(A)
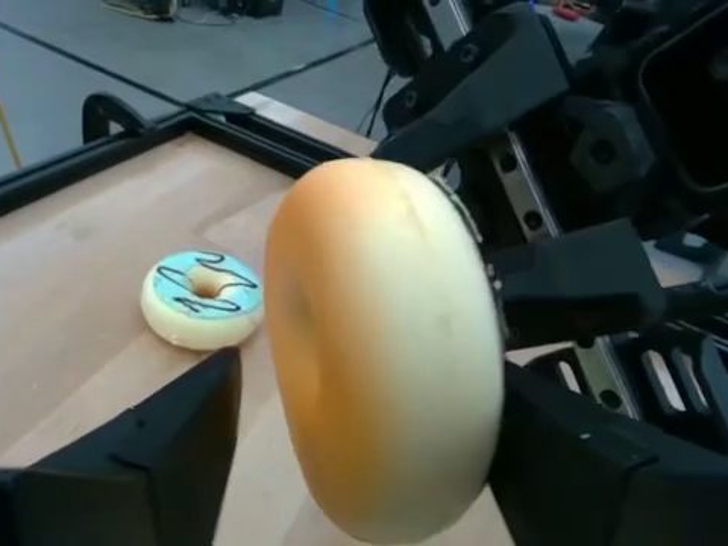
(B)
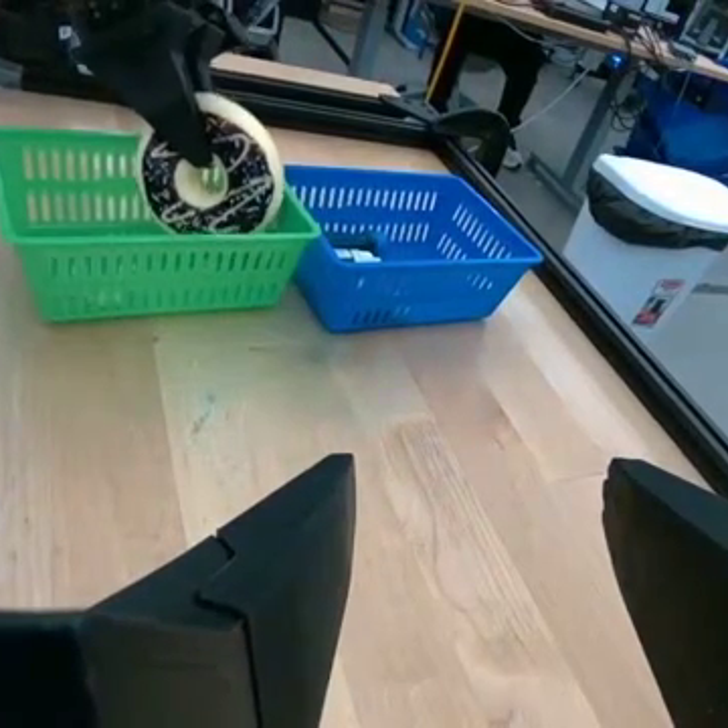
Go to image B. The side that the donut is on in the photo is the left.
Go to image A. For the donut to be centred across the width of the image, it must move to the right.
